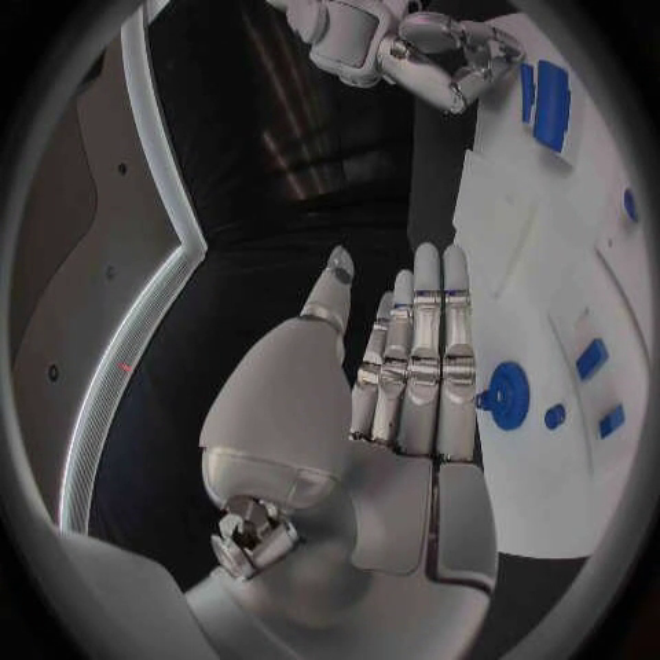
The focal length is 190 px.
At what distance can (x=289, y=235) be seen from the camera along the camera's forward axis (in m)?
1.307

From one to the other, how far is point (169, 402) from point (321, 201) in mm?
1302

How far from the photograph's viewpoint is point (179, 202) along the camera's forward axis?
37.47 inches

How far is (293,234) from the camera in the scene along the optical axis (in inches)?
51.50

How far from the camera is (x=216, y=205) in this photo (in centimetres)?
110.7

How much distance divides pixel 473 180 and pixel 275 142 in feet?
3.549

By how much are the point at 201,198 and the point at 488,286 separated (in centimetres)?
164.6

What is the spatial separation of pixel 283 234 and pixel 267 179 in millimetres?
369

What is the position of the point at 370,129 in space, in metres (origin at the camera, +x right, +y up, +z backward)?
(0.193, 0.849, -0.752)

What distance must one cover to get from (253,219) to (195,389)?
3.316 feet

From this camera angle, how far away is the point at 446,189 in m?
0.280

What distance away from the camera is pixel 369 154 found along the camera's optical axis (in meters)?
0.856

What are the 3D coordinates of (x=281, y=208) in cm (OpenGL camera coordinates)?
(-36.3, 68.2, -115.5)

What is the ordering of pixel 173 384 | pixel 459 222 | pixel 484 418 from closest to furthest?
pixel 484 418, pixel 459 222, pixel 173 384

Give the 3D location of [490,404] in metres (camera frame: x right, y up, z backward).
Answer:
(0.204, -0.077, -0.186)

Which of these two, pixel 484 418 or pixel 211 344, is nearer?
pixel 484 418

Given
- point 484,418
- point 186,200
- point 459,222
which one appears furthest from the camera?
point 186,200

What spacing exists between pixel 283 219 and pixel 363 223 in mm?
564

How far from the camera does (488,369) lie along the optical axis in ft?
0.670

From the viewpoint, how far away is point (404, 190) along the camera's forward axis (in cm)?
96.7

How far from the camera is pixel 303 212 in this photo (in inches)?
46.19

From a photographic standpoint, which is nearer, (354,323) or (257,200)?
(354,323)

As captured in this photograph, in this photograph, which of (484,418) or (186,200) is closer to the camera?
(484,418)
